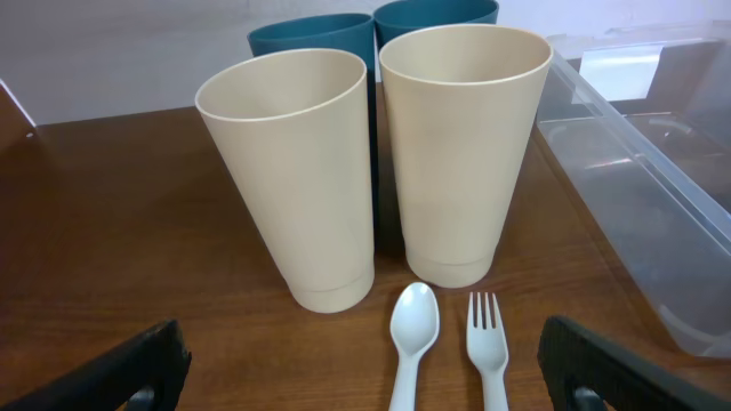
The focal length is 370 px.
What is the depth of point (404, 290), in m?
0.27
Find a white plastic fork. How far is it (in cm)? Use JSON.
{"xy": [486, 336], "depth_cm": 24.5}
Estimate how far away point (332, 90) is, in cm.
23.1
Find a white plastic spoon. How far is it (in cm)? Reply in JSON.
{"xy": [415, 319], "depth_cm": 25.7}
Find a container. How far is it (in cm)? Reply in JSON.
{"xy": [628, 64], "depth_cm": 39.5}
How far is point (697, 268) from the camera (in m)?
0.19
